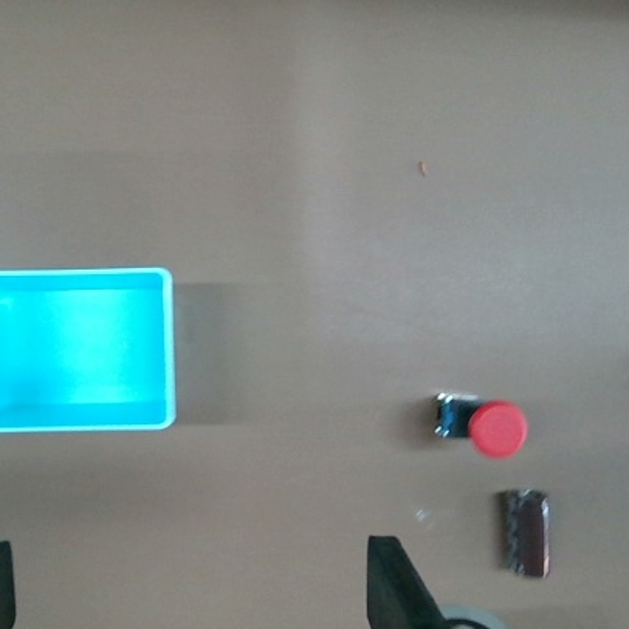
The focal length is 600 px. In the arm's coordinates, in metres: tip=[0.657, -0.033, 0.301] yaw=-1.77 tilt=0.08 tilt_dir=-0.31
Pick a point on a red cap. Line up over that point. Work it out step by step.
Red cap: at (499, 428)
Where the gripper would land: (215, 401)
Offset right in the picture ≈ 0.192 m
Offset up in the picture ≈ -0.012 m
Picture right, in the arm's axes = (cos(yaw), sin(yaw)) = (cos(-1.77), sin(-1.77)) = (-0.198, -0.980)
Picture up, in the arm's axes = (-sin(yaw), cos(yaw)) = (0.980, -0.198)
Move = offset right × picture right + offset up × picture up = 0.192 × (-0.198, -0.980) + (-0.012) × (0.980, -0.198) = (-0.050, -0.186) m
Target = tip + move = (0.657, -0.033) + (-0.050, -0.186) = (0.607, -0.219) m
Distance to move = √((-0.050)² + (-0.186)²) = 0.193 m
Lined up already (within 0.02 m)? 0.193 ≥ 0.02, so no
